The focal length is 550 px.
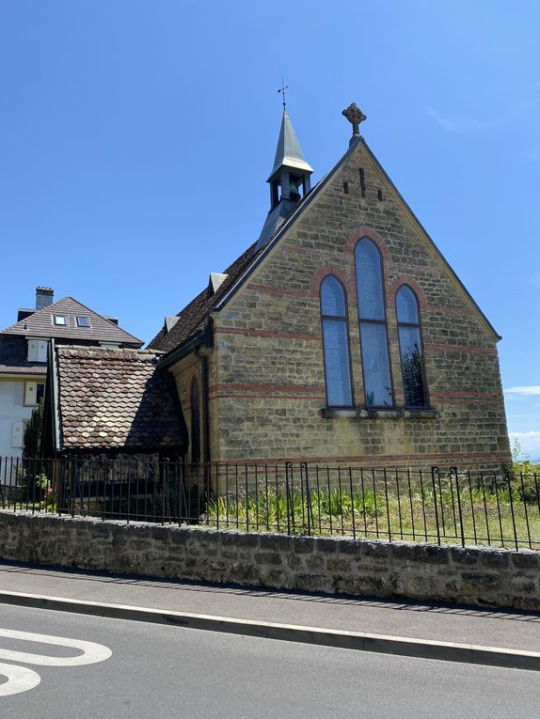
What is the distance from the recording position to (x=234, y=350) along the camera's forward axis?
12992 millimetres

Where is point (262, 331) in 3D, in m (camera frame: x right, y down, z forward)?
(-0.20, -0.69, 13.43)

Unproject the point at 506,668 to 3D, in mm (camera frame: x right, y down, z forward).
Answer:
(2311, 3023, 5367)

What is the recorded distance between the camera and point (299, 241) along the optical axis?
47.2 feet

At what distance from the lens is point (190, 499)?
12.9 m

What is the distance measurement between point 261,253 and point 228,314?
2.06 metres

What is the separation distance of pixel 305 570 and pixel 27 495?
586 cm

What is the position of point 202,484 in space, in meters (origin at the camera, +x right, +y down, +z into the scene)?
(-1.58, 2.93, 12.89)

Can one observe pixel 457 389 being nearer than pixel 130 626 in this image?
No

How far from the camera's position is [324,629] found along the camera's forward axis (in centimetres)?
617

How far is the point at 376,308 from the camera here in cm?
1520

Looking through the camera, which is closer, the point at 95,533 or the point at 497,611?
the point at 497,611

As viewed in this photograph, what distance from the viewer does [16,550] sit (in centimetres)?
1007

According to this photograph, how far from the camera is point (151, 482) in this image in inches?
519

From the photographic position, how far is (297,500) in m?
11.9

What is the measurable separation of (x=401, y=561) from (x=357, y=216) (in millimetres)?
10492

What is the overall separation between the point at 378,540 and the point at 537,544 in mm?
2264

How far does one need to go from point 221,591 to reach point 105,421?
6.38 m

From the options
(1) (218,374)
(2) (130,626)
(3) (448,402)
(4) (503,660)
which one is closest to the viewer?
(4) (503,660)

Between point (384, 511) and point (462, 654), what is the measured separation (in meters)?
6.06

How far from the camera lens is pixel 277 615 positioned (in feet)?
22.1

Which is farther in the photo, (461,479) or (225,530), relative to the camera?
(461,479)

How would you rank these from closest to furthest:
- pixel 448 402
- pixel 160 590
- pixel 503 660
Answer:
pixel 503 660 < pixel 160 590 < pixel 448 402
